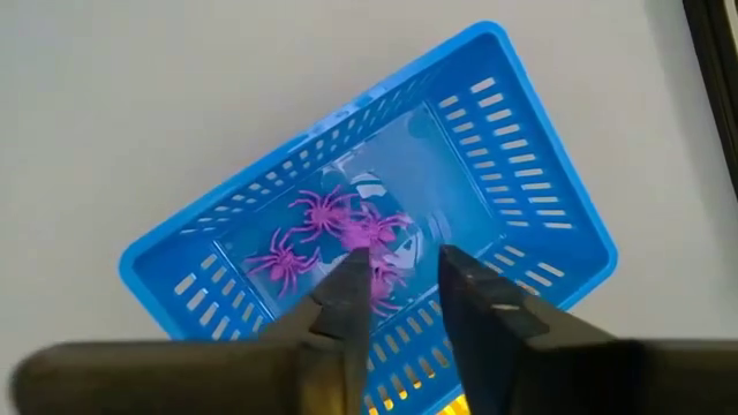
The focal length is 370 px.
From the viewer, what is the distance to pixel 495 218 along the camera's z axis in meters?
0.196

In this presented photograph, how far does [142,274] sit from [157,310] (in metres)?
0.012

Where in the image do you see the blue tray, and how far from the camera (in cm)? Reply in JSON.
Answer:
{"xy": [484, 137], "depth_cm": 16.8}

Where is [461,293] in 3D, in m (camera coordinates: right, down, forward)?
(0.022, 0.020, 0.084)

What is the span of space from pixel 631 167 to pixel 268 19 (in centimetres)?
21.2

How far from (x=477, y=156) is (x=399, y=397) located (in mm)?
113

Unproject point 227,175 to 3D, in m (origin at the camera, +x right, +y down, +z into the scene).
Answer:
(-0.063, -0.014, 0.171)

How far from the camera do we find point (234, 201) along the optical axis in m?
0.135

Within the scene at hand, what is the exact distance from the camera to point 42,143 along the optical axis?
0.156 m

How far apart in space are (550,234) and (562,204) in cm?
2.0

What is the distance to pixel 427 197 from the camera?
0.189 metres

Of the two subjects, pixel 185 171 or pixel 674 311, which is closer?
pixel 185 171

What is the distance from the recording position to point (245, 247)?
174mm

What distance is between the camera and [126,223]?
165mm

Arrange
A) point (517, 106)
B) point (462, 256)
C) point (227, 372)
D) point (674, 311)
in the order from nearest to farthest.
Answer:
1. point (227, 372)
2. point (462, 256)
3. point (517, 106)
4. point (674, 311)

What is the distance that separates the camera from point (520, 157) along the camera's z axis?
15.8 centimetres

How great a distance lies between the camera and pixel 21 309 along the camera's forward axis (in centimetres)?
16.0

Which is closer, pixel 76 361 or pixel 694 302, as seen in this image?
pixel 76 361
